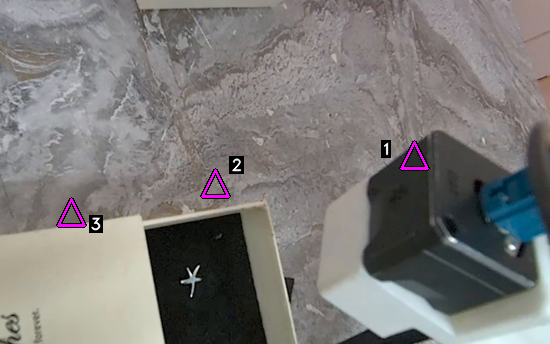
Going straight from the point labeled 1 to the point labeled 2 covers 106mm.
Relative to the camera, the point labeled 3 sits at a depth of 160mm.
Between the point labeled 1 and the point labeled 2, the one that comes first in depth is the point labeled 1.
